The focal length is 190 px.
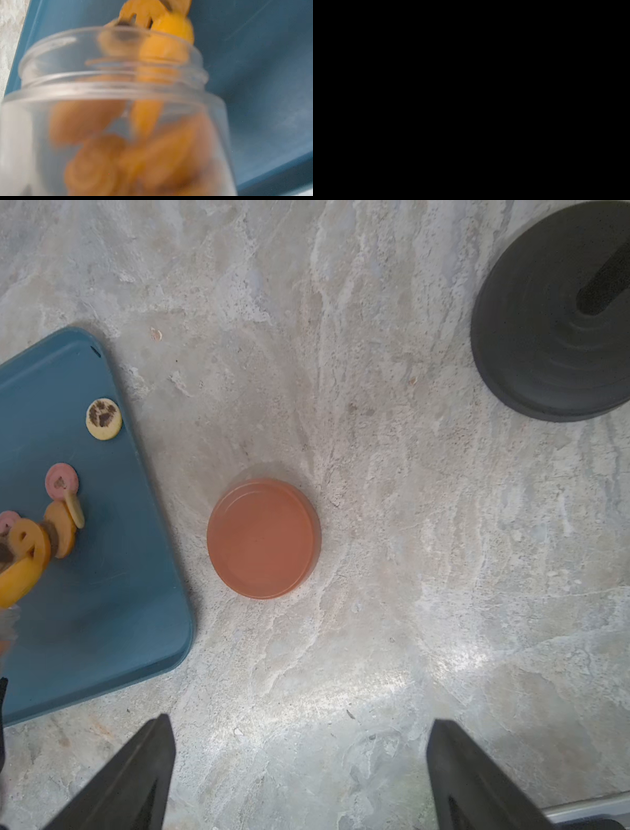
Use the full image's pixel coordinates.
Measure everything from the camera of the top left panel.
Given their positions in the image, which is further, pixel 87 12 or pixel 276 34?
pixel 87 12

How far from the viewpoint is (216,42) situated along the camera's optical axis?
0.129 meters

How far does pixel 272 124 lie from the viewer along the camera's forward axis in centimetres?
13.2

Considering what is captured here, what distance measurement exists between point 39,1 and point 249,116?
22.4 centimetres

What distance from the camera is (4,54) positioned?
0.245 m

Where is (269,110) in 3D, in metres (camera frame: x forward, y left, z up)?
(0.130, -0.064, -0.006)

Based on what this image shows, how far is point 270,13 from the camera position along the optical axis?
0.116 metres

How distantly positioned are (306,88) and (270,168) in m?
0.050

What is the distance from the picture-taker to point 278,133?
13.3 centimetres

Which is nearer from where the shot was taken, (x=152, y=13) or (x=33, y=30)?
(x=152, y=13)

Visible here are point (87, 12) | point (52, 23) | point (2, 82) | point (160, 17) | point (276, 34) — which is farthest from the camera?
point (2, 82)

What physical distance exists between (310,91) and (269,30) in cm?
3.6

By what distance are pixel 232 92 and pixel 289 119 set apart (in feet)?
0.100

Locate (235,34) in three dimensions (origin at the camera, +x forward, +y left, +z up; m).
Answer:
(0.124, -0.045, 0.036)

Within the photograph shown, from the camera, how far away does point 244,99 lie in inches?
5.23

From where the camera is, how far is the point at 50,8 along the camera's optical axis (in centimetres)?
17.7

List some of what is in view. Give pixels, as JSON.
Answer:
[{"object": "clear plastic jar", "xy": [112, 138]}]

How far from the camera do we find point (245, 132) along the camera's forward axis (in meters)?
0.139
